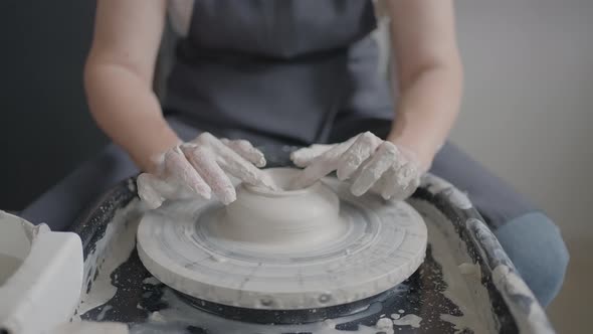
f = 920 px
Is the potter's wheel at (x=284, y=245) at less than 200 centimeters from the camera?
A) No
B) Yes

B) Yes

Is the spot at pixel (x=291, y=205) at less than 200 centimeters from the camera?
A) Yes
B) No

A) Yes

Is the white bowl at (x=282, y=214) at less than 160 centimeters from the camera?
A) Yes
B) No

A) Yes

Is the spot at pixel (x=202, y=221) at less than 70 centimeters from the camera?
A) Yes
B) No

B) No

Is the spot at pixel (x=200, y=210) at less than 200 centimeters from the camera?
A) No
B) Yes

B) Yes

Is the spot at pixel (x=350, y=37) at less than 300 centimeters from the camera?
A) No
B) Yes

B) Yes

